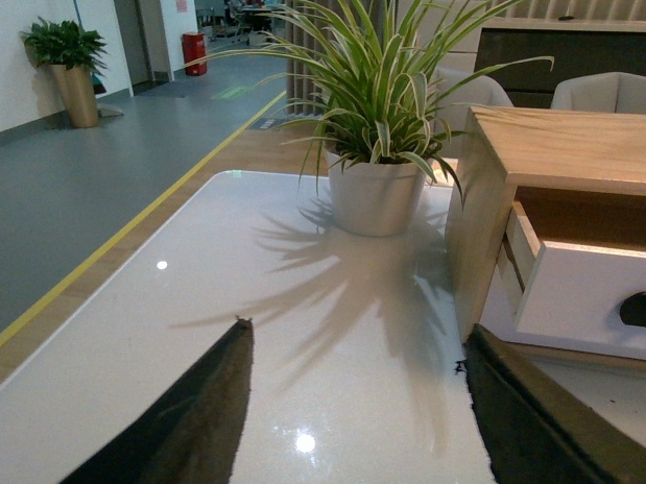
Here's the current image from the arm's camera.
camera to the surface at (530, 456) distance pls
A: 39 mm
B: 134 mm
C: 73 mm
C
What is the distance between the camera and the surface at (194, 342)?
A: 1247 mm
B: 295 mm
C: 477 mm
D: 771 mm
C
Range to the surface at (298, 204)?
A: 448 mm
B: 786 mm
B
Quick one: depth of the surface at (273, 309)?
A: 284 mm
B: 531 mm
C: 152 mm
B
The surface at (211, 442) and the surface at (568, 249): how much farther off is the second one?
A: 27 mm
B: 105 mm
C: 207 mm
D: 53 mm
C
What distance separates the surface at (33, 367) from the camera?
A: 248 mm
B: 438 mm
C: 140 mm
B
